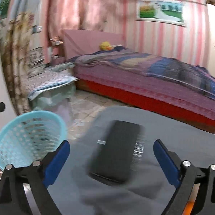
[request] Taking the black flat box at 118,153 as the closer one, how much farther is the bin at 28,140? Tell me briefly.
[reply] 13.2 cm.
[request] Taking the small cloth-covered stand at 51,88 as the closer one, how much farther is the spot at 149,64? Tell me briefly.
[reply] 38.7 cm.
[request] Taking the large bed at 155,81 as the closer one, how much farther is the spot at 67,26? Tell me briefly.
[reply] 42.1 cm.
[request] Is the grey-covered table at 191,153 nearer the camera than the spot at 91,185, or is it the reverse? Tell me briefly.
[reply] Looks like the spot at 91,185.
